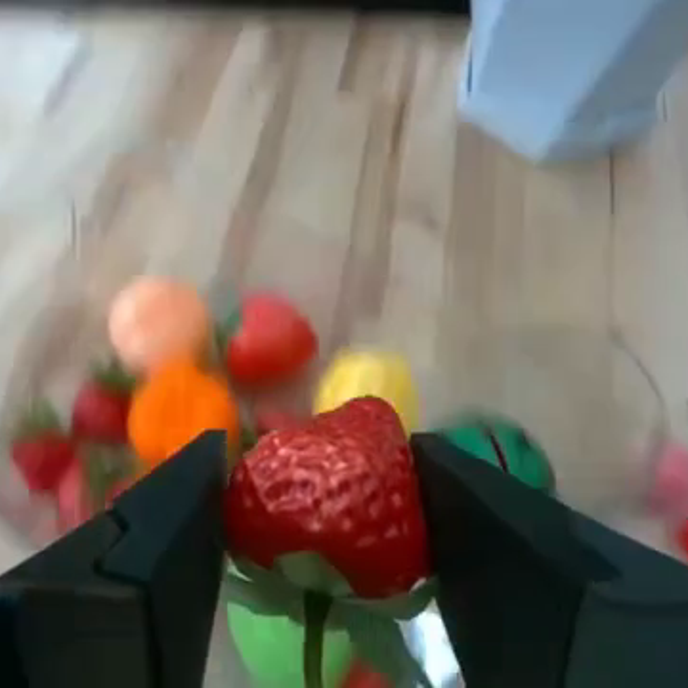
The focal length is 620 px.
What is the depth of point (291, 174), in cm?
40.6
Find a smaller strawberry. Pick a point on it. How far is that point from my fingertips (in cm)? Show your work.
Where the fingertips would meet: at (320, 458), depth ≈ 11.0 cm
Smaller strawberry: at (102, 400), depth ≈ 29.7 cm
Forward = object depth − fingertip depth = 29.7 − 11.0 = 18.7 cm
Right of the fingertips ≈ -8.7 cm
Down from the fingertips ≈ 0.5 cm
Distance = √(forward² + right² + down²) = √(18.7² + (-8.7)² + 0.5²) = 20.6 cm
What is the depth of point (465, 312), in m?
0.340
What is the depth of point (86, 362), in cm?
35.0
